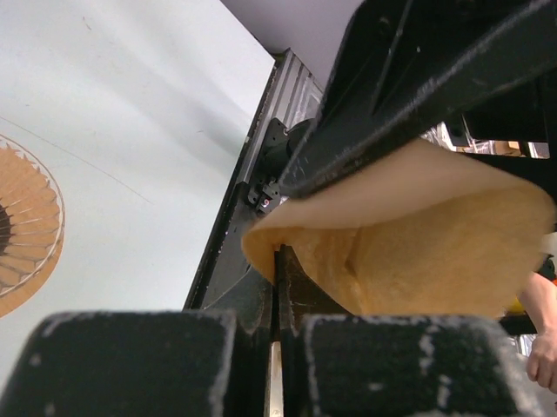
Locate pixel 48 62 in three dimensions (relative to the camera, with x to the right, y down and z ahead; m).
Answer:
(-0.272, -0.173, 0.392)

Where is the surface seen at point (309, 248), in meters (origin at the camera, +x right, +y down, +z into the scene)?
(0.011, 0.014, 0.129)

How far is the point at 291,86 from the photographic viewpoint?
2.425 feet

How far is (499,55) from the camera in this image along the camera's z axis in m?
0.087

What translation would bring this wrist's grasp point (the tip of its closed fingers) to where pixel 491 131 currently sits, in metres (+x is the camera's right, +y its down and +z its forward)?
(0.099, -0.055, 0.007)

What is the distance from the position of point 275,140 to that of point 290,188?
0.537 meters

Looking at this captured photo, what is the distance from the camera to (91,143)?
40.8cm

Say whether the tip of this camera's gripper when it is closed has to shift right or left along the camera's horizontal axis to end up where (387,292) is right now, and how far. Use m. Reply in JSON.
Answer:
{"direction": "right", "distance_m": 0.040}

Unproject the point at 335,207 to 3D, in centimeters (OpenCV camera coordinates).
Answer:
(1.7, -0.1, 10.4)

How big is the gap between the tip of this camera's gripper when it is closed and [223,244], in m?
0.374

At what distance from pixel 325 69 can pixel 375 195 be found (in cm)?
76.7

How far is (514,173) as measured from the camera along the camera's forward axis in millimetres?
133

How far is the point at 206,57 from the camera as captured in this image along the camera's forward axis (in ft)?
1.899

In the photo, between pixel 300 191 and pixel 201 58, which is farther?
pixel 201 58

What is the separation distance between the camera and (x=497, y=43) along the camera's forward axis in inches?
3.39

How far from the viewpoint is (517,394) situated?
30mm

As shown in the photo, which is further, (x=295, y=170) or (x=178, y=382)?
(x=295, y=170)

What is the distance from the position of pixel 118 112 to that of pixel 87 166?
0.293 feet

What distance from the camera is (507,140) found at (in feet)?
0.510

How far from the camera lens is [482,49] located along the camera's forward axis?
0.087 meters

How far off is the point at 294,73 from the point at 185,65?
0.293m

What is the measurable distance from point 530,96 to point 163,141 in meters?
0.443

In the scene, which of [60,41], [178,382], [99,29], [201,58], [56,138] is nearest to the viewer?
[178,382]

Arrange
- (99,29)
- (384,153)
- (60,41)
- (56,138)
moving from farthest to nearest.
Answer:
(99,29) → (60,41) → (56,138) → (384,153)

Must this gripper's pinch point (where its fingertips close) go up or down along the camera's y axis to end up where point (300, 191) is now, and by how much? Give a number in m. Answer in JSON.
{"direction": "up", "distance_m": 0.024}

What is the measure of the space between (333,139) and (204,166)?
1.429 feet

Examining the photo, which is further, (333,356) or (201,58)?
(201,58)
